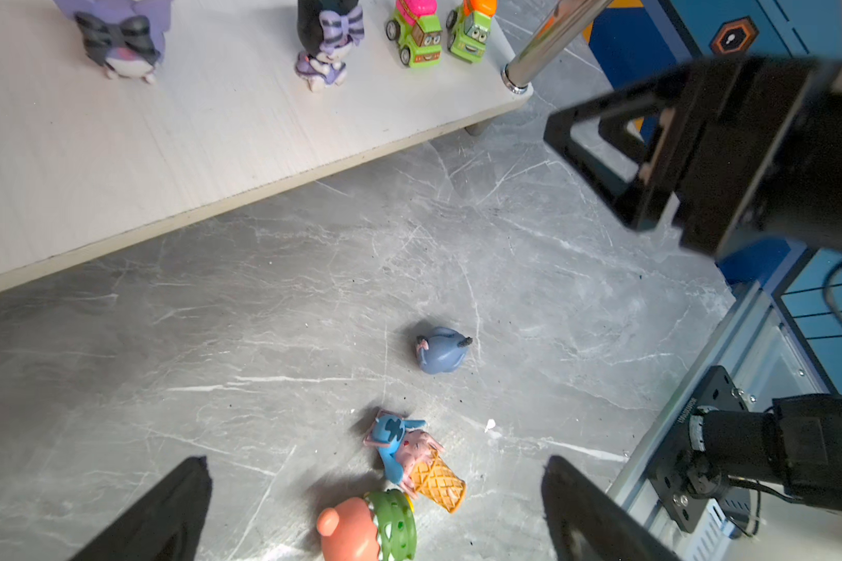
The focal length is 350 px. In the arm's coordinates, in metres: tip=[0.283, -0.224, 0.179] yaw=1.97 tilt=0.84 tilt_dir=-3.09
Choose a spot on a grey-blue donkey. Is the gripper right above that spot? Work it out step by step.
Grey-blue donkey: at (441, 350)
Going straight down, the gripper lands at: (286, 430)
Gap right in the image ≈ 0.109 m
Gap up in the image ≈ 0.052 m
Image right, in the arm's axes = (cos(yaw), sin(yaw)) = (cos(1.97), sin(1.97)) = (-0.389, 0.921)
Image up, in the arm's axes = (-sin(yaw), cos(yaw)) = (-0.921, -0.389)
Move = gap right × image right + gap up × image up = 0.109 × (-0.389, 0.921) + 0.052 × (-0.921, -0.389) = (-0.090, 0.080) m
Goal = tip + move = (0.283, -0.224) + (-0.090, 0.080) = (0.193, -0.144) m
Distance to move = √((-0.090)² + 0.080²) = 0.120 m
Lined up (within 0.02 m)? 0.120 ≥ 0.02, so no
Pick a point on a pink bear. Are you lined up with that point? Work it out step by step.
Pink bear: at (360, 544)
Going straight down, the gripper lands at: (286, 430)
Gap right in the image ≈ 0.043 m
Gap up in the image ≈ -0.058 m
Image right, in the arm's axes = (cos(yaw), sin(yaw)) = (cos(1.97), sin(1.97)) = (-0.389, 0.921)
Image up, in the arm's axes = (-sin(yaw), cos(yaw)) = (-0.921, -0.389)
Move = gap right × image right + gap up × image up = 0.043 × (-0.389, 0.921) + (-0.058) × (-0.921, -0.389) = (0.037, 0.062) m
Goal = tip + move = (0.283, -0.224) + (0.037, 0.062) = (0.320, -0.162) m
Distance to move = √(0.037² + 0.062²) = 0.072 m
Lined up (within 0.02 m)? 0.072 ≥ 0.02, so no
